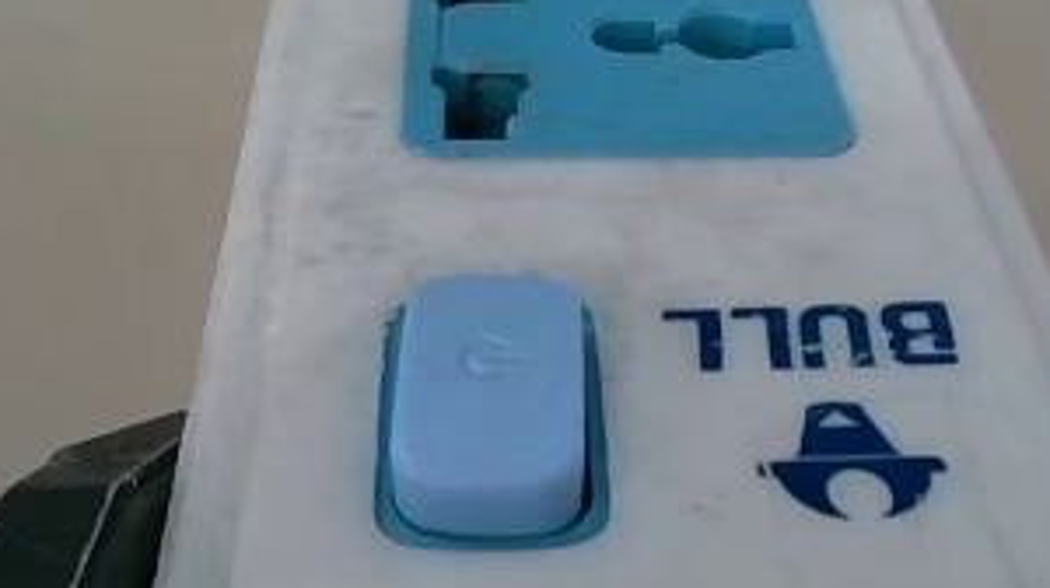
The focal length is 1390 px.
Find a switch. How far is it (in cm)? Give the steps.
Location: (488, 379)
Opposite edges: (390, 406), (586, 406)
Size in pixels = 586 - 390 = 196 px
True size ≈ 1.0 cm
Depth = focal length * true size / size in pixels = 1390 * 1.0 / 196 = 7.1 cm
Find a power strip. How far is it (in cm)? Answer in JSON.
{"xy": [666, 544], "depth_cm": 7.1}
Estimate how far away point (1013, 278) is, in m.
0.087
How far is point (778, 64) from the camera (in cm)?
10.5
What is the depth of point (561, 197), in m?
0.092
